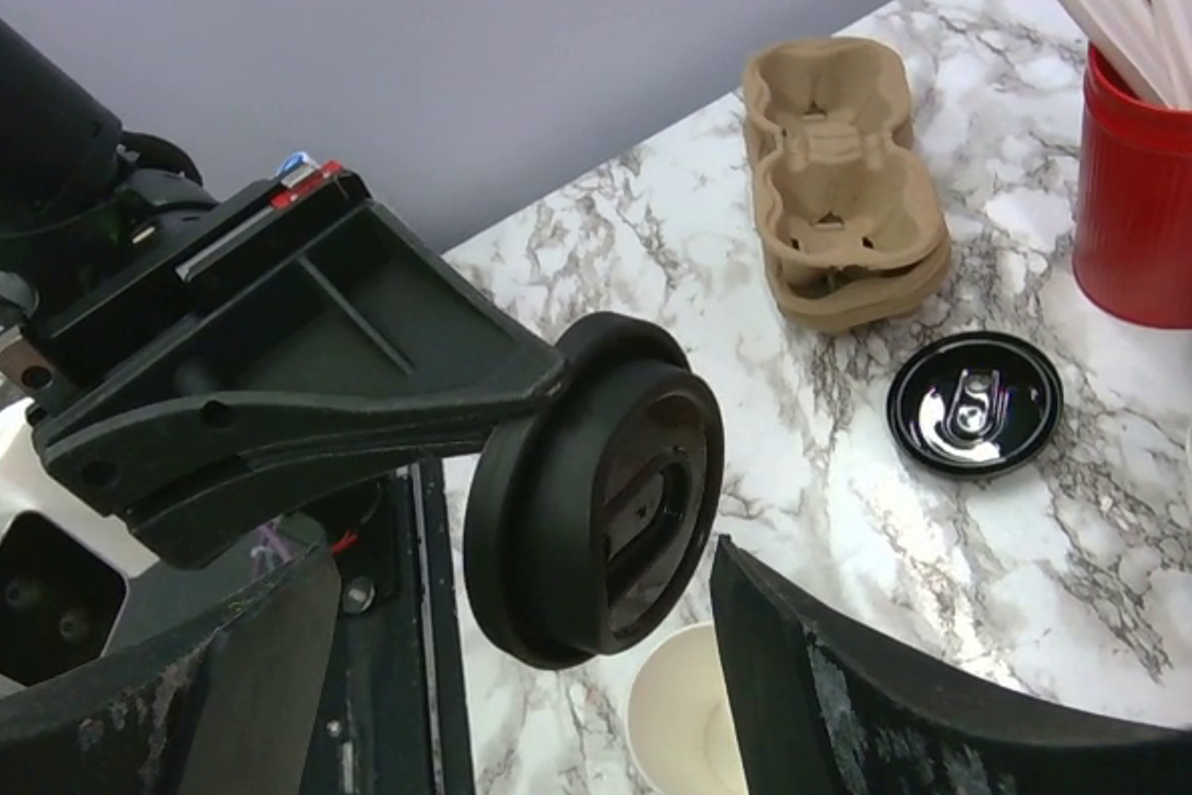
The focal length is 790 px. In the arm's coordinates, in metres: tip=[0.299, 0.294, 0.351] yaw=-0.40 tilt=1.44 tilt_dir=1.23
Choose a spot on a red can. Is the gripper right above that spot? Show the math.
Red can: pixel (1132, 257)
Spot straight below the gripper: (576, 606)
Offset right in the picture ≈ 0.207 m
Offset up in the picture ≈ 0.240 m
Picture right, in the arm's axes = (cos(yaw), sin(yaw)) = (cos(-0.40), sin(-0.40)) = (0.921, -0.389)
Picture up, in the arm's axes = (-sin(yaw), cos(yaw)) = (0.389, 0.921)
Move = offset right * picture right + offset up * picture up = 0.207 * (0.921, -0.389) + 0.240 * (0.389, 0.921) = (0.284, 0.141) m
Goal = tip + move = (0.299, 0.294) + (0.284, 0.141) = (0.583, 0.435) m
Distance to move = sqrt(0.284^2 + 0.141^2) = 0.317 m
Lined up (within 0.02 m)? 0.317 >= 0.02, so no
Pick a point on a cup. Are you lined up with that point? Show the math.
Cup: pixel (681, 737)
Spot straight below the gripper: (576, 606)
Offset right in the picture ≈ -0.072 m (as if seen from straight overhead; perspective puts the point's pixel right of the landing spot)
Offset up in the picture ≈ 0.035 m (as if seen from straight overhead; perspective puts the point's pixel below the landing spot)
Picture right, in the arm's axes = (cos(yaw), sin(yaw)) = (cos(-0.40), sin(-0.40)) = (0.921, -0.389)
Picture up, in the arm's axes = (-sin(yaw), cos(yaw)) = (0.389, 0.921)
Move = offset right * picture right + offset up * picture up = -0.072 * (0.921, -0.389) + 0.035 * (0.389, 0.921) = (-0.053, 0.060) m
Goal = tip + move = (0.299, 0.294) + (-0.053, 0.060) = (0.246, 0.354) m
Distance to move = sqrt((-0.053)^2 + 0.060^2) = 0.080 m
Lined up (within 0.02 m)? 0.080 >= 0.02, so no
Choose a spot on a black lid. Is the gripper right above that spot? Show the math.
Black lid: pixel (976, 398)
Spot straight below the gripper: (576, 606)
Offset right in the picture ≈ 0.120 m
Offset up in the picture ≈ 0.207 m
Picture right, in the arm's axes = (cos(yaw), sin(yaw)) = (cos(-0.40), sin(-0.40)) = (0.921, -0.389)
Picture up, in the arm's axes = (-sin(yaw), cos(yaw)) = (0.389, 0.921)
Move = offset right * picture right + offset up * picture up = 0.120 * (0.921, -0.389) + 0.207 * (0.389, 0.921) = (0.191, 0.144) m
Goal = tip + move = (0.299, 0.294) + (0.191, 0.144) = (0.490, 0.438) m
Distance to move = sqrt(0.191^2 + 0.144^2) = 0.239 m
Lined up (within 0.02 m)? 0.239 >= 0.02, so no
